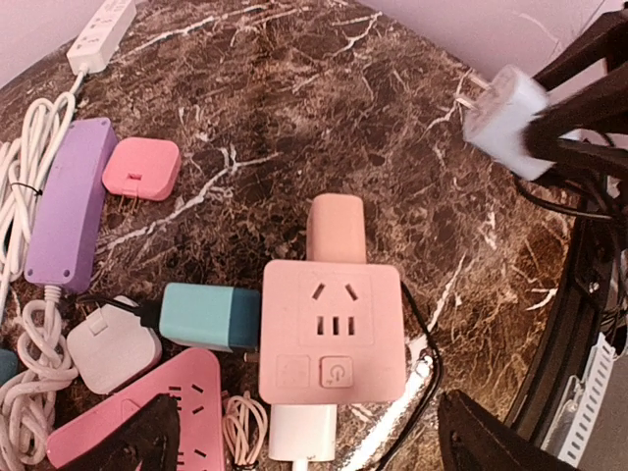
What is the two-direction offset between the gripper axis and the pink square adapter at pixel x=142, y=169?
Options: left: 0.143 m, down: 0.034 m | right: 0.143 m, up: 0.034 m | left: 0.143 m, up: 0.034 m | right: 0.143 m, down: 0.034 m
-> left: 0.143 m, up: 0.034 m
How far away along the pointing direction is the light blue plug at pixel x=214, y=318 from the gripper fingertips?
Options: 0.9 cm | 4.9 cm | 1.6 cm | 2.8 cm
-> 4.9 cm
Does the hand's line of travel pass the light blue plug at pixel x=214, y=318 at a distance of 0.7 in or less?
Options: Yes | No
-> No
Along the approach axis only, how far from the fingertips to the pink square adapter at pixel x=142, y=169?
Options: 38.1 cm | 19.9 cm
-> 19.9 cm
